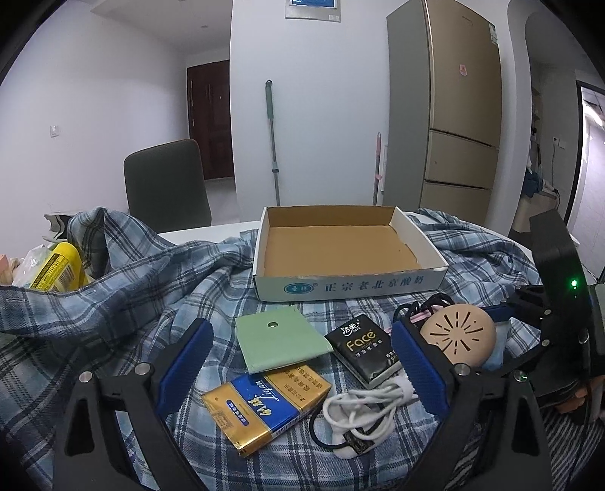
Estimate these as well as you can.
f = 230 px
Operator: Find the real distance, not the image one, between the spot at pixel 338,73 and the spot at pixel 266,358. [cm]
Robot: roughly 145.7 cm
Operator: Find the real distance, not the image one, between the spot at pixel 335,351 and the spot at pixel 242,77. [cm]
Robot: roughly 141.6 cm
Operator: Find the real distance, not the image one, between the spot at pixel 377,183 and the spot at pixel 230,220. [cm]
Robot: roughly 174.9 cm
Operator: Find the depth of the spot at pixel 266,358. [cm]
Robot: The camera is 16.6 cm from the spot at pixel 266,358.
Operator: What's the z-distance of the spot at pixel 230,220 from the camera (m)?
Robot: 2.407 m, roughly.
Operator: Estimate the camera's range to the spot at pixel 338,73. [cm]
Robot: 104.0 cm or so.
